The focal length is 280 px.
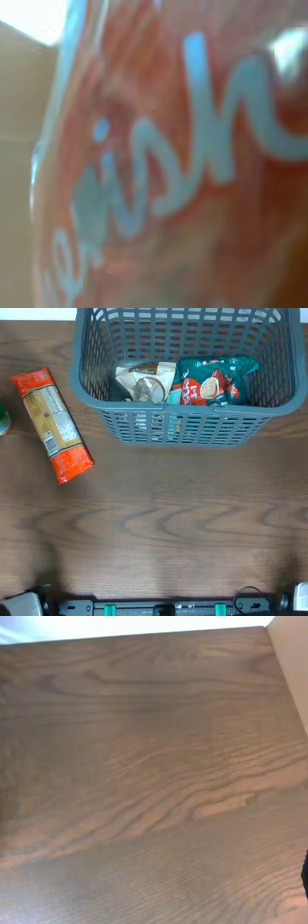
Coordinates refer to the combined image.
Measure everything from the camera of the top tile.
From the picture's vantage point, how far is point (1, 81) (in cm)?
53.1

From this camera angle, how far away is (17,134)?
536 millimetres

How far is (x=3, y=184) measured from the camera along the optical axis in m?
0.501

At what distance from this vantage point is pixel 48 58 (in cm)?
61.7

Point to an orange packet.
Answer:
(201, 171)

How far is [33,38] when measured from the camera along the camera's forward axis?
594mm
